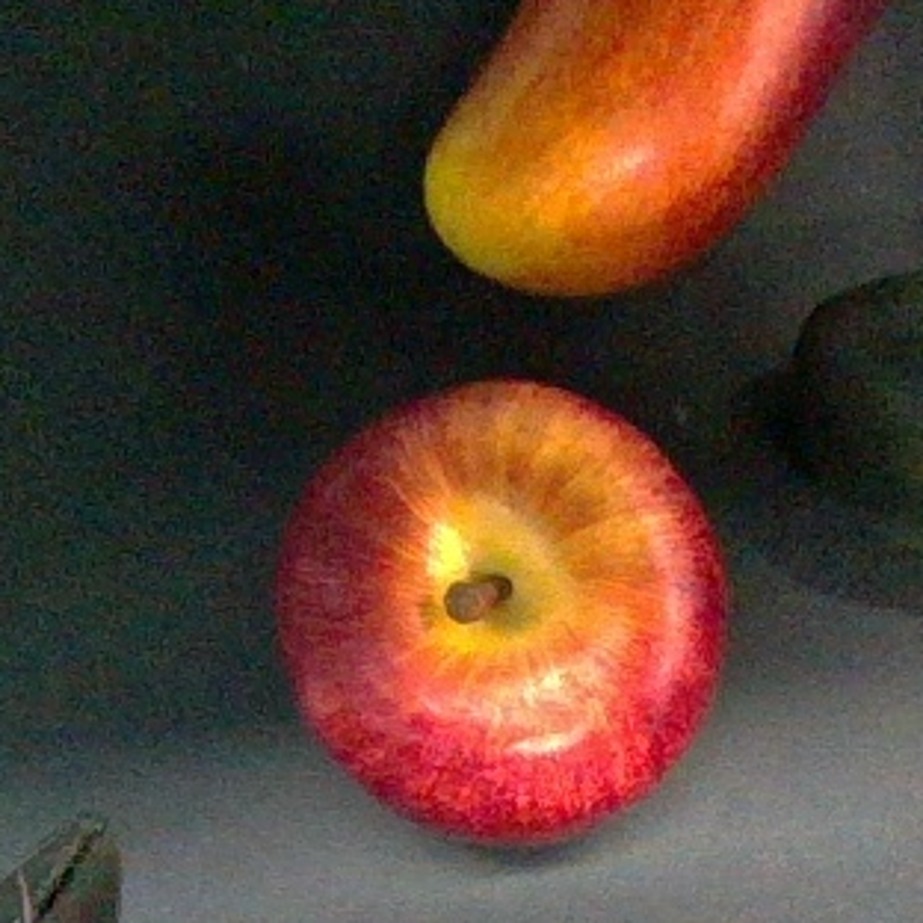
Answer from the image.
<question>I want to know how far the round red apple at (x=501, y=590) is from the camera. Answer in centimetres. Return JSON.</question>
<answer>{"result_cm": 18.2}</answer>
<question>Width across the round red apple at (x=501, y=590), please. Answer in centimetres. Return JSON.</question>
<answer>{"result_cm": 7.1}</answer>
